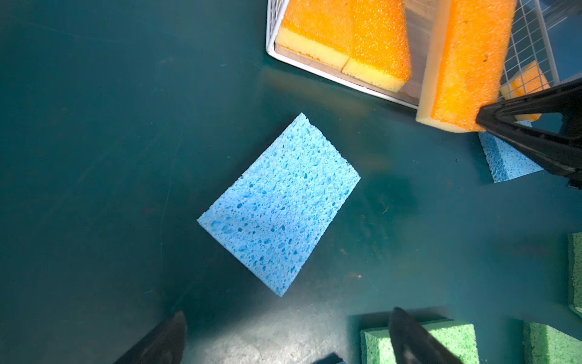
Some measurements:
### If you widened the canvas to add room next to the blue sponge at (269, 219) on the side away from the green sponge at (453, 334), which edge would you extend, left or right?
Left.

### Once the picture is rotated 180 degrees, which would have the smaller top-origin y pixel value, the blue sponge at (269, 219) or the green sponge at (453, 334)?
The green sponge.

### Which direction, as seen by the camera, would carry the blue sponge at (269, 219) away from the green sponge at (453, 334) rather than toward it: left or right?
Left.

